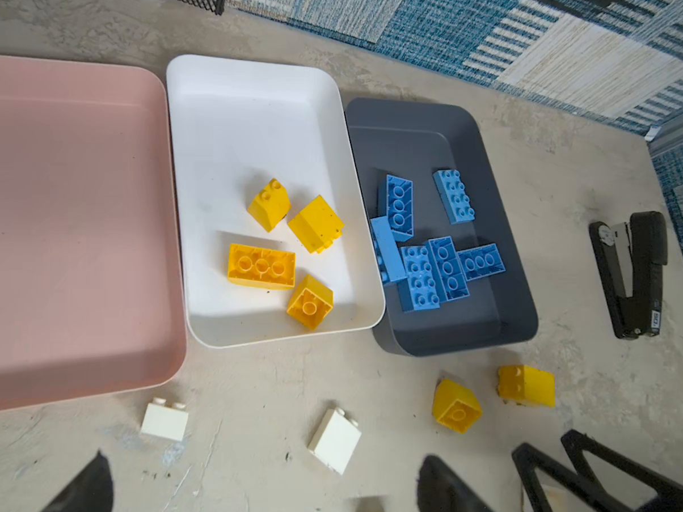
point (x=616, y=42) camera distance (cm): 61.6
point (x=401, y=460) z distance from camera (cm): 38.0
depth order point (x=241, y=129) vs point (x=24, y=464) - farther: point (x=241, y=129)
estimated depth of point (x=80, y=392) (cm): 25.2
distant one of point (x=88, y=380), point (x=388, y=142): point (x=388, y=142)
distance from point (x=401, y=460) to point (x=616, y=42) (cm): 60.6
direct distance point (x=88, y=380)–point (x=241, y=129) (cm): 27.3
